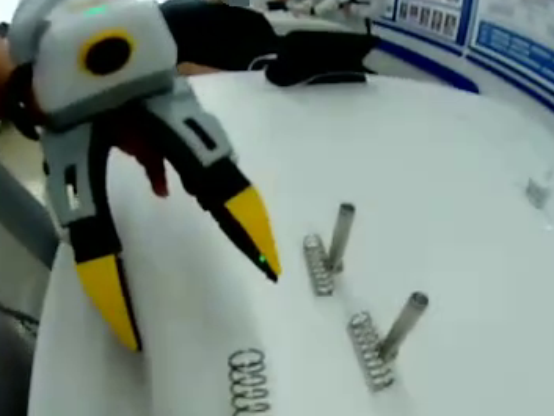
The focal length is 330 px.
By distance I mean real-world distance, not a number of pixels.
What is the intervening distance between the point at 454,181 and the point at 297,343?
31.2 centimetres

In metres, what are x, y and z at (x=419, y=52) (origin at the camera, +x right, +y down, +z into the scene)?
(1.426, -1.651, 2.885)

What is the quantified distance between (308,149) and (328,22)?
2135 millimetres

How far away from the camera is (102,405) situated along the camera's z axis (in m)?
0.15

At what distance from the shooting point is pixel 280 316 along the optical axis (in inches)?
8.38

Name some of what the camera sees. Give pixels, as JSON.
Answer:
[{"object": "thin wire spring", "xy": [248, 393]}]

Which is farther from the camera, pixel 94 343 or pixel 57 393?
pixel 94 343

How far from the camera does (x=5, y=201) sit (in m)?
0.22

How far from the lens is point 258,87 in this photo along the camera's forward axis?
0.61m

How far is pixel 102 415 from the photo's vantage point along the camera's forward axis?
14.6cm

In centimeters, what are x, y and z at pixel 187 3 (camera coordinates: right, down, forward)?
(-28.9, -74.0, 97.7)

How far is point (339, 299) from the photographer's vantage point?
0.23m

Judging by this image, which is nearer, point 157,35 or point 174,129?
point 157,35

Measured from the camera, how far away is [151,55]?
14.9cm

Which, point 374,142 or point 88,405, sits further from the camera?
point 374,142

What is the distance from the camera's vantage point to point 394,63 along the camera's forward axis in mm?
3345

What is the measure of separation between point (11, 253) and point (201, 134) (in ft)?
5.25

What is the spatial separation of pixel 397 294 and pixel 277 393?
4.75 inches
